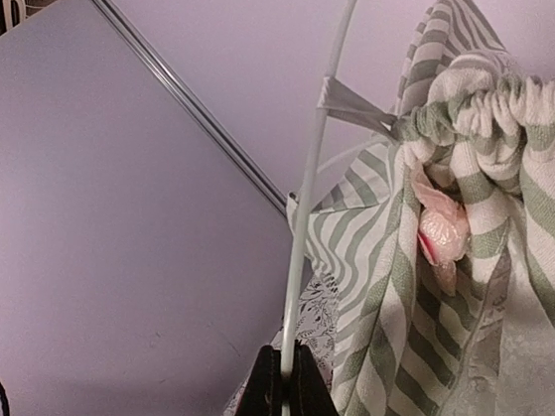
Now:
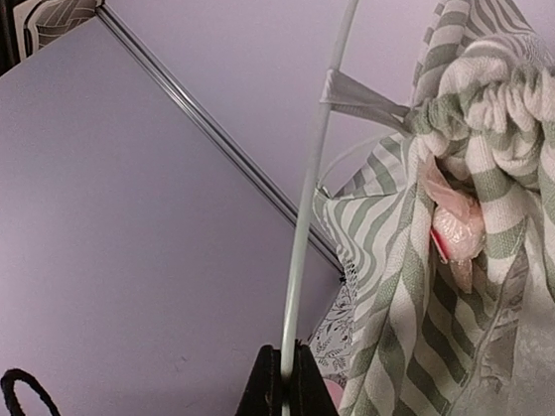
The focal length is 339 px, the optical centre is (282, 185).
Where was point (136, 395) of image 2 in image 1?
[110, 371]
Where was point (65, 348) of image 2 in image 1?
[39, 323]
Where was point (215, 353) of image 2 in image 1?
[189, 330]
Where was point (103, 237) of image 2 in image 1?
[79, 211]
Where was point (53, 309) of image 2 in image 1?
[28, 283]
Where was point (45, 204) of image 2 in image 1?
[22, 177]
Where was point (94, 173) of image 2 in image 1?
[72, 146]
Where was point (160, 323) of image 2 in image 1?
[134, 298]
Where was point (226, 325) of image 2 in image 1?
[200, 301]
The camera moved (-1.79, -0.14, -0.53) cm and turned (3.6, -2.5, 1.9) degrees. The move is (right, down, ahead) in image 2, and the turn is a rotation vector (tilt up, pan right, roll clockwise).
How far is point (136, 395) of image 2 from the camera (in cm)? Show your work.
Match in image 1: (110, 371)
Lens distortion: too large to triangulate
Depth ≈ 55.4 cm
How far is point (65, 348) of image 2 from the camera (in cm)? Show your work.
Match in image 1: (39, 323)
Lens distortion: too large to triangulate
Depth ≈ 50.3 cm
